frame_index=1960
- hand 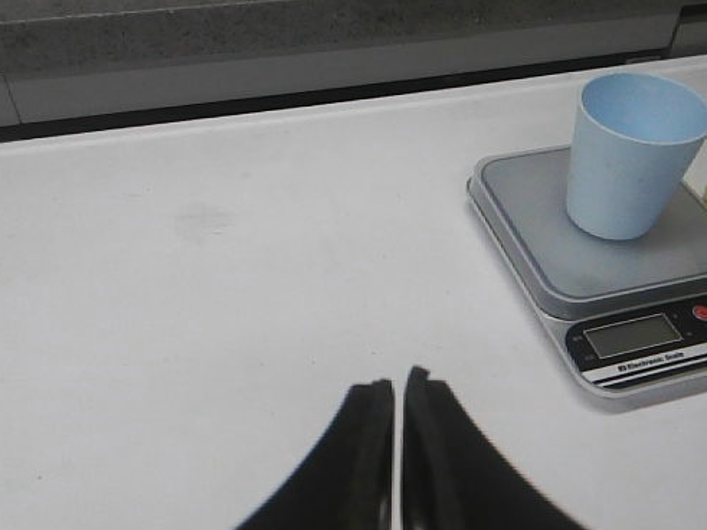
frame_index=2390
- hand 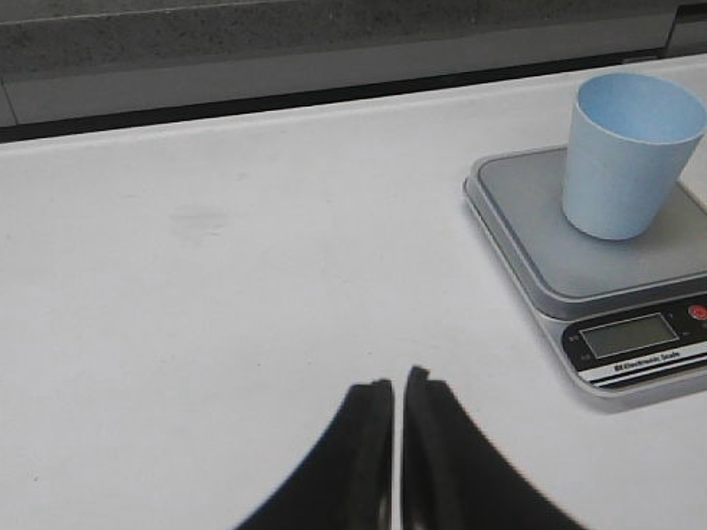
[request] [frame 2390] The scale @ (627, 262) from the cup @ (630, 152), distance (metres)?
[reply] 0.079 m.
